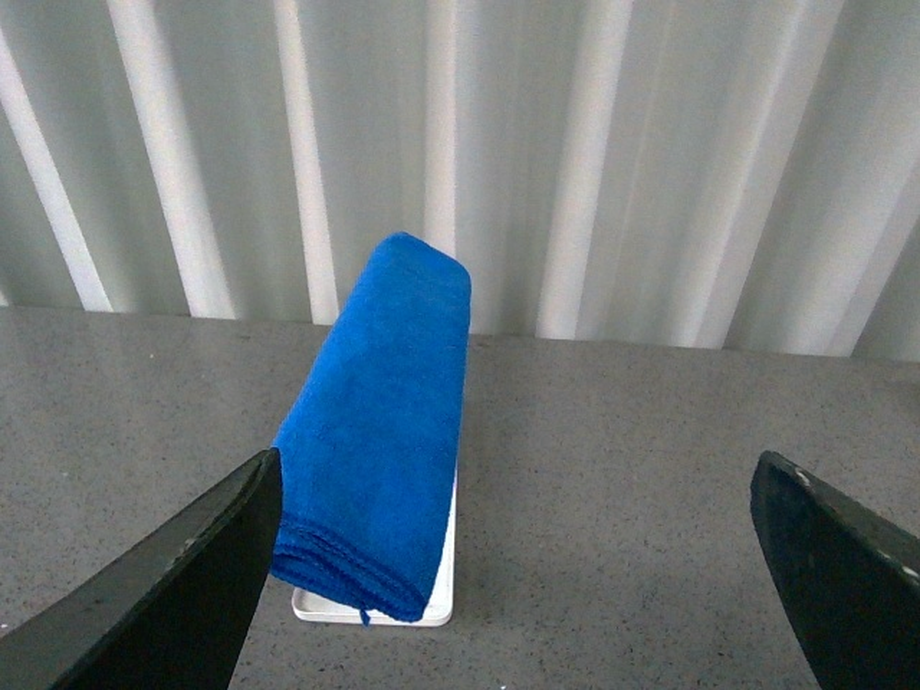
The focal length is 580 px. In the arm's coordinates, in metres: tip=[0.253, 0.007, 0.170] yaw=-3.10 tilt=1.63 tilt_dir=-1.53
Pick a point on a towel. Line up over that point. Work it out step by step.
Towel: pixel (383, 424)
Spot straight below the gripper: below the image
Gap right in the image ≈ -0.047 m
Gap up in the image ≈ 0.178 m
Image right, in the arm's axes = (cos(yaw), sin(yaw)) = (cos(-3.10), sin(-3.10)) = (-0.999, -0.042)
Image up, in the arm's axes = (-sin(yaw), cos(yaw)) = (0.042, -0.999)
Move = gap right × image right + gap up × image up = -0.047 × (-0.999, -0.042) + 0.178 × (0.042, -0.999) = (0.054, -0.176) m
Goal = tip + move = (0.253, 0.007) + (0.054, -0.176) = (0.307, -0.169) m
Length of the move = √(0.054² + (-0.176)²) = 0.184 m
Lined up already (within 0.02 m)? 0.184 ≥ 0.02, so no
